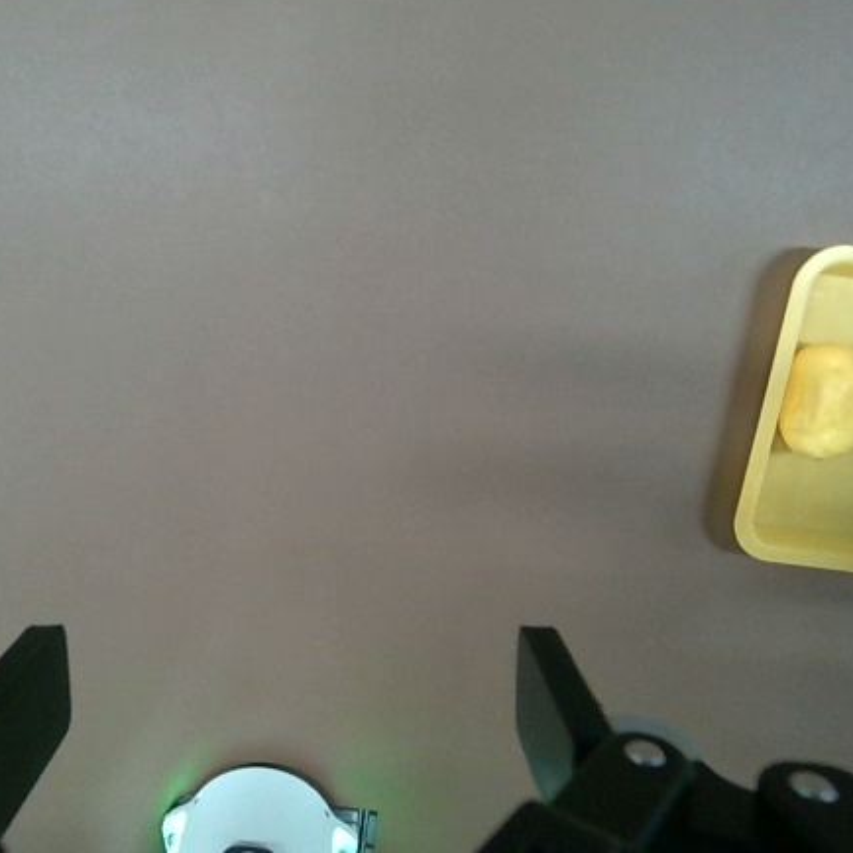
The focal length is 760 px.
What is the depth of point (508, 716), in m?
0.683
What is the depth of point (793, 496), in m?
0.636
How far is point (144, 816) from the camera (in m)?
0.725
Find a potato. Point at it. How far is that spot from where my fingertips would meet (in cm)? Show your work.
Where the fingertips would meet: at (294, 677), depth ≈ 16.4 cm
Potato: at (832, 386), depth ≈ 57.7 cm
Ahead = object depth − fingertip depth = 57.7 − 16.4 = 41.3 cm
Right of the fingertips ≈ 38.5 cm
Down from the fingertips ≈ -6.5 cm
Straight-line distance = √(ahead² + right² + down²) = √(41.3² + 38.5² + (-6.5)²) = 56.8 cm
